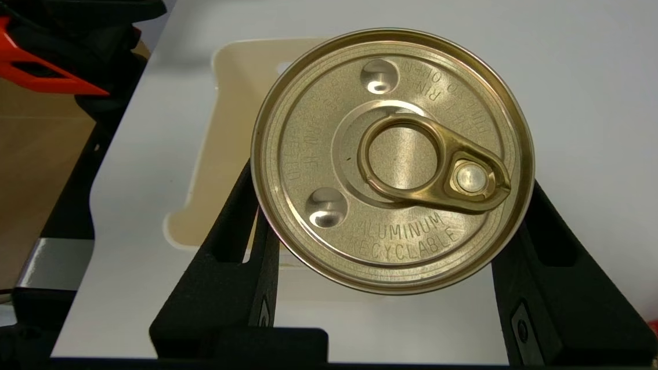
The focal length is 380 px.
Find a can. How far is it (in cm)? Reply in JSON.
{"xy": [393, 156], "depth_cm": 9.1}
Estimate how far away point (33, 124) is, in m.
1.297
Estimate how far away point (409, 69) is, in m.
0.101
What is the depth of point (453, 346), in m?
0.241
